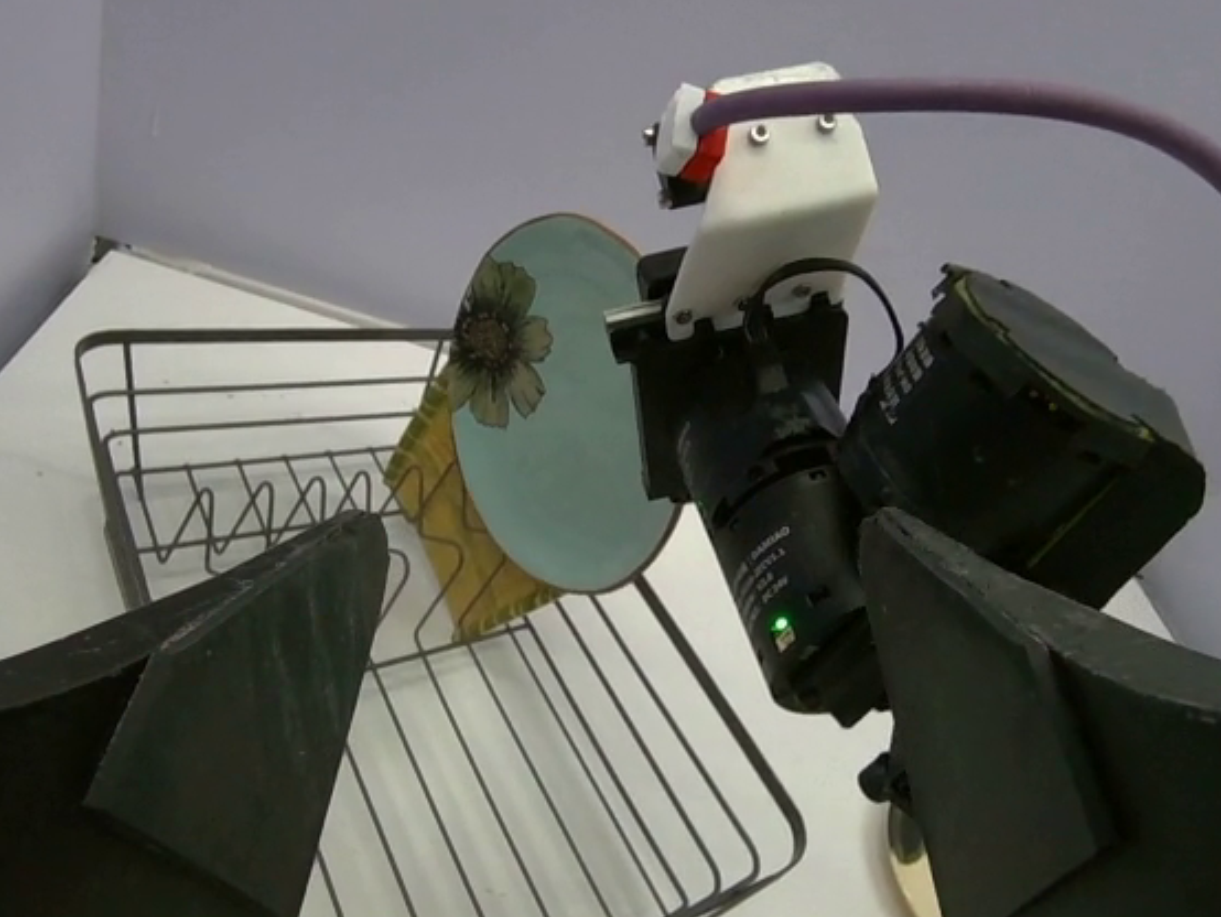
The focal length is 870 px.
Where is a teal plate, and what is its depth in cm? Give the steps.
Pixel: (541, 393)
Edges: (526, 223), (585, 591)
Size in the image = √((585 − 526)² + (591 − 223)²) = 373 px
Physical size ≈ 18.7 cm
Distance = focal length × physical size ÷ size in the image = 870 × 18.7 ÷ 373 = 43.6 cm
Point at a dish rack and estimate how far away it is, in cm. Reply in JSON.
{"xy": [554, 783], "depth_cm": 49.5}
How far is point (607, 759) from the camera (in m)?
0.52
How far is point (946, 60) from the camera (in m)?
0.67
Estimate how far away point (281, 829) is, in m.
0.11
